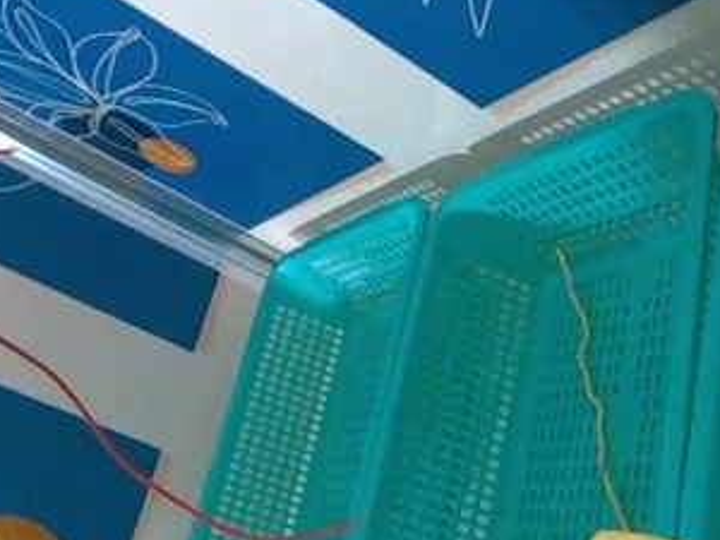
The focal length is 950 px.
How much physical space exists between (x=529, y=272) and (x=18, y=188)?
0.512 meters

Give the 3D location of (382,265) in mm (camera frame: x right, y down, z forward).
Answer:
(20, -5, 911)

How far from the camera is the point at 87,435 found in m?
0.918

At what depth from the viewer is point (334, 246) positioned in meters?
0.918

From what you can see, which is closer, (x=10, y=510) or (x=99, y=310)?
(x=10, y=510)

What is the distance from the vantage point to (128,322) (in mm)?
970

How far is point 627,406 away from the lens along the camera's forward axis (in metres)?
0.657

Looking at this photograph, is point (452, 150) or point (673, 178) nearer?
point (673, 178)

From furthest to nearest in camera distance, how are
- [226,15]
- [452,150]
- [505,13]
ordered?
[452,150] > [226,15] > [505,13]

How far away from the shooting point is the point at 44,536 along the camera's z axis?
0.872 metres

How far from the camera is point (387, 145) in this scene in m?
0.821

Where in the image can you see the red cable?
[63,385]

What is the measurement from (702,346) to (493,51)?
277mm

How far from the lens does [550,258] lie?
2.518 ft

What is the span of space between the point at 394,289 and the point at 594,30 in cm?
37.8

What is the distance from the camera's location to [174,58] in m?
0.772

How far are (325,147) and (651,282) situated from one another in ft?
1.008

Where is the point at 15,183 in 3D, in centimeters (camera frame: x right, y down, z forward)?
(-34.9, -8.8, 92.9)
